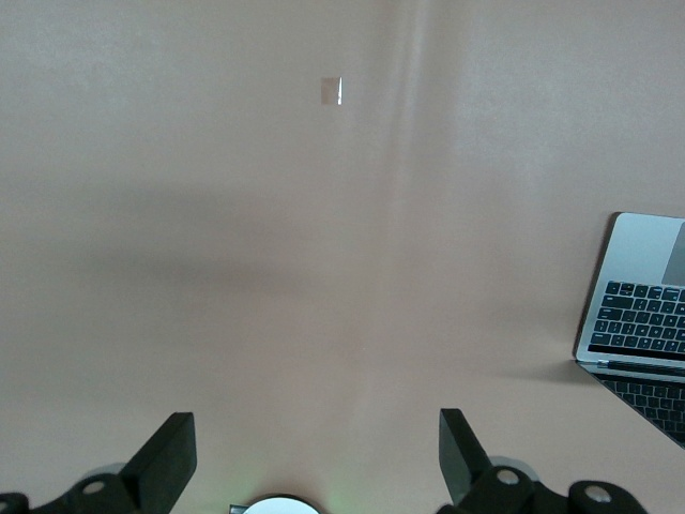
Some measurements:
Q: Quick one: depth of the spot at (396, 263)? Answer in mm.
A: 544 millimetres
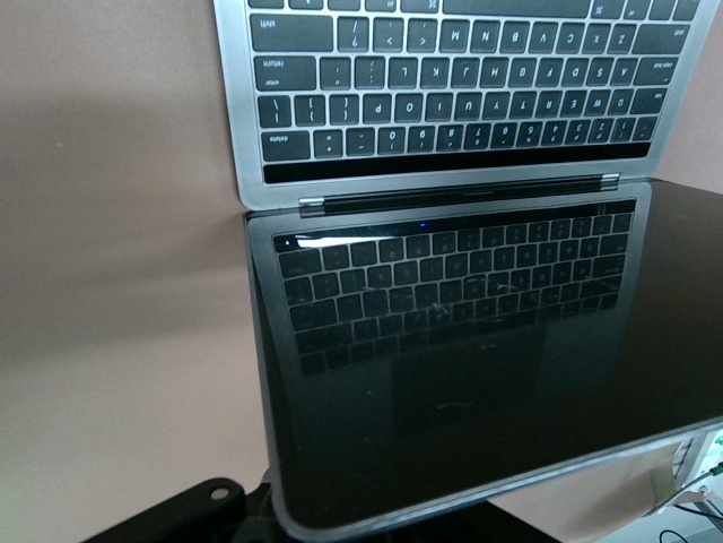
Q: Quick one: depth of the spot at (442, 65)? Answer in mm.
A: 243 millimetres
